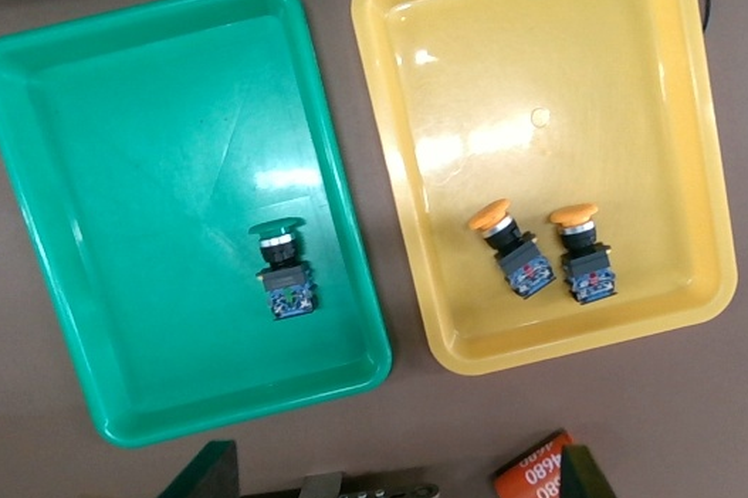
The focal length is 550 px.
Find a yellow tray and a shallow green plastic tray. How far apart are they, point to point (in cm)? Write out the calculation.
Yellow tray: pixel (537, 71), depth ≈ 45.1 cm
Shallow green plastic tray: pixel (161, 128), depth ≈ 44.3 cm
Difference in the image plane ≈ 31.0 cm
Depth difference = 45.1 - 44.3 = 0.8 cm
Straight-line distance = √(difference in the image plane² + depth difference²) = √(31.0² + 0.8²) = 31.0 cm
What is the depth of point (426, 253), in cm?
44.3
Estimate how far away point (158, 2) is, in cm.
41.1
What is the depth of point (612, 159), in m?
0.464
